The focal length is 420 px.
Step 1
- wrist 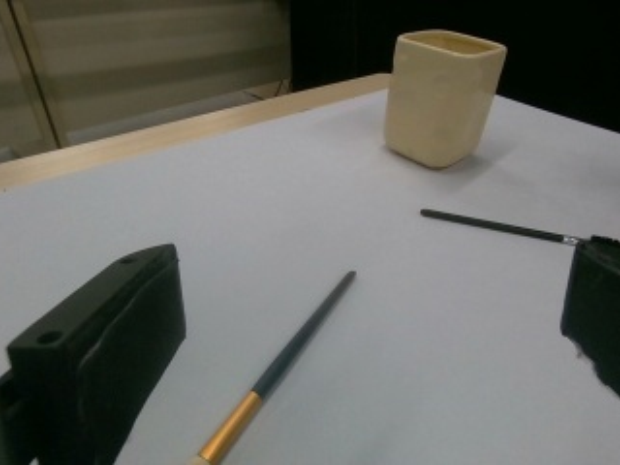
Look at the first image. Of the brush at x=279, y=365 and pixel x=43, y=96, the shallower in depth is the brush at x=279, y=365.
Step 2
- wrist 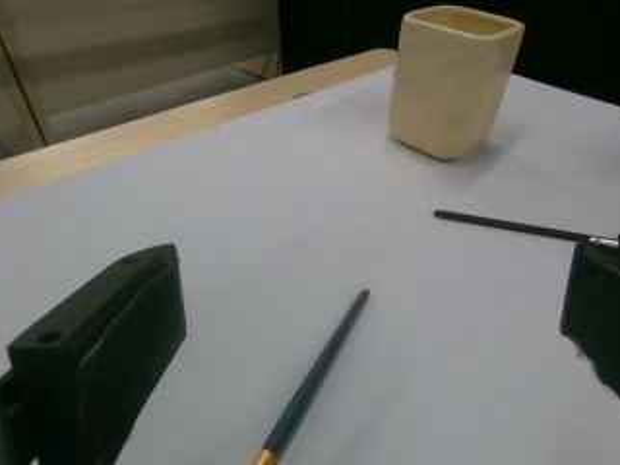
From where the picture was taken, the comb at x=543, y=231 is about 0.30 m away.
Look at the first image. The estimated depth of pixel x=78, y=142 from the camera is 1.40 m.
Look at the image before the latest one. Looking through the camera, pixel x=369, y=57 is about 1.31 m away.
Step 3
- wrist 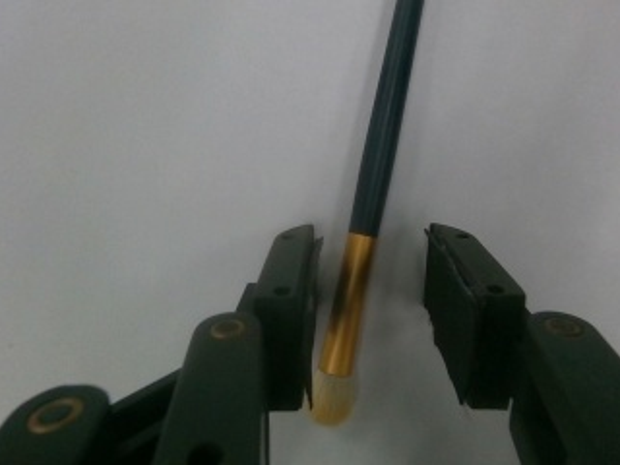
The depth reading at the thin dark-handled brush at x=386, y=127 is 0.11 m.
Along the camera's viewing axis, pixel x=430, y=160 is 0.11 m out.
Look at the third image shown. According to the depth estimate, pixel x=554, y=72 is 0.11 m from the camera.
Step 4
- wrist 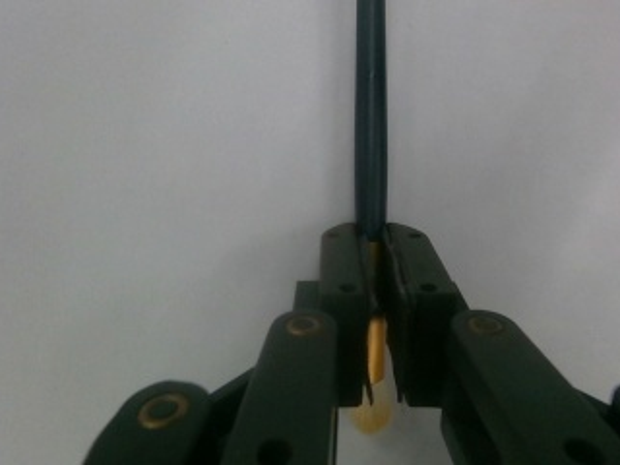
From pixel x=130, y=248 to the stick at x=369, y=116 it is 0.07 m.
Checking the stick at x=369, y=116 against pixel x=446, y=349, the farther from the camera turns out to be the stick at x=369, y=116.
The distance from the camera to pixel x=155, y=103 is 0.11 m.
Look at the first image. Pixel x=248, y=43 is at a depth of 1.64 m.
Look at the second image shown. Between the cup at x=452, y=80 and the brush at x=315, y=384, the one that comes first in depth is the brush.
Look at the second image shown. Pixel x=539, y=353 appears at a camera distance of 0.22 m.
